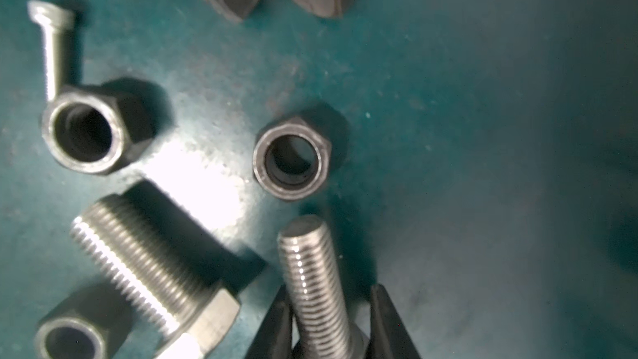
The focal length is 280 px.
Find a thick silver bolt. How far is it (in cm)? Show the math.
Location: (192, 312)
Opposite edges: (77, 217), (210, 351)
Size in pixels = sqrt((210 - 77)**2 + (351 - 217)**2) = 189 px
Real size ~ 5.0 cm
Depth = focal length * real size / size in pixels = 280 * 5.0 / 189 = 7.4 cm
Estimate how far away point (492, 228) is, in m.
0.096
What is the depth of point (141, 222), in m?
0.081
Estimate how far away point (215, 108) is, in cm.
8.3
